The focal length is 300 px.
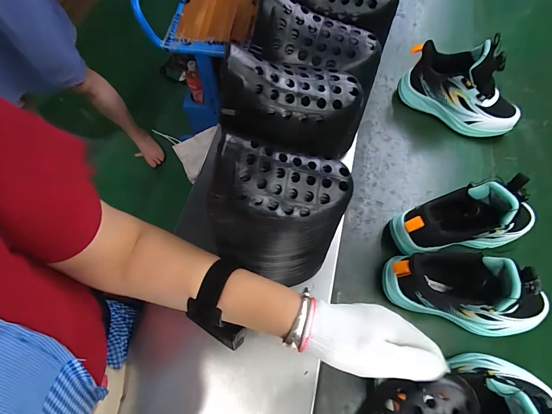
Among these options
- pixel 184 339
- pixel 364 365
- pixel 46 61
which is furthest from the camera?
pixel 46 61

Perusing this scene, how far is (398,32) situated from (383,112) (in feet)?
0.826

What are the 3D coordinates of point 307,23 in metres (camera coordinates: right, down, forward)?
(0.038, -0.216, 0.352)

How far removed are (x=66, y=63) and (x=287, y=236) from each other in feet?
3.115

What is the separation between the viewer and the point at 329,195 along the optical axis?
266 mm

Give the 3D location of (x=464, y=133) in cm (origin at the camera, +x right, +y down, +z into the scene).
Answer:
(33.5, -13.1, 53.0)

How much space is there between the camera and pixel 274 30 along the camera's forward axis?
346 mm

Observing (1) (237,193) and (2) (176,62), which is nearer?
(1) (237,193)

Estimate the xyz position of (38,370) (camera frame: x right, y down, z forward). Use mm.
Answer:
(-149, 102, 186)

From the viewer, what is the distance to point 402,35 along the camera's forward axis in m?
0.660

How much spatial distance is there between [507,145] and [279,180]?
0.488m

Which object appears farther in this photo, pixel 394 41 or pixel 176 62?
pixel 176 62

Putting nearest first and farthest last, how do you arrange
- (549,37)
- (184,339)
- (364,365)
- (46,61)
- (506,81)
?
1. (364,365)
2. (184,339)
3. (506,81)
4. (549,37)
5. (46,61)

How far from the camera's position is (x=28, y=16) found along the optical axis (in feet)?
2.424

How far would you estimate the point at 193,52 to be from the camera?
2.734 ft

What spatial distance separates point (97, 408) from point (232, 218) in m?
0.250

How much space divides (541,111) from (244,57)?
0.619 meters

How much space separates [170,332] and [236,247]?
0.253 meters

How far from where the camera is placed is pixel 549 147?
532 millimetres

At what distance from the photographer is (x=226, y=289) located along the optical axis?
0.275 meters

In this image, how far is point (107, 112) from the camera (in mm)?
1143

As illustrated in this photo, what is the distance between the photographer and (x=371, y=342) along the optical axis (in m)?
0.238

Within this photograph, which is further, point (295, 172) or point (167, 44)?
point (167, 44)
